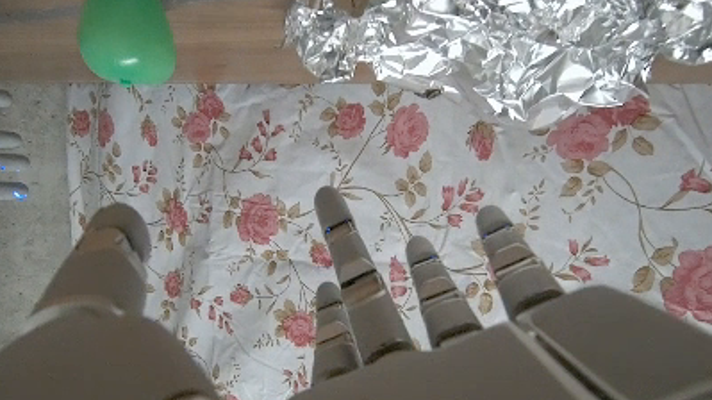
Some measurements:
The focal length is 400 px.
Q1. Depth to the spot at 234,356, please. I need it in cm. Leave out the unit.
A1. 66.8

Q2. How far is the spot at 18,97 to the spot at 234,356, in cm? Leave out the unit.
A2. 67.7

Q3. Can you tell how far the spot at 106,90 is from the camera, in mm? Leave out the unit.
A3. 755

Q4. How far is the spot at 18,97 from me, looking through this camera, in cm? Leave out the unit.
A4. 81.3

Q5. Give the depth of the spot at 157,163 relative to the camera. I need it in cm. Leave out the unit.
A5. 73.9

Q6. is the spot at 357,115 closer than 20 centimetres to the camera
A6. no

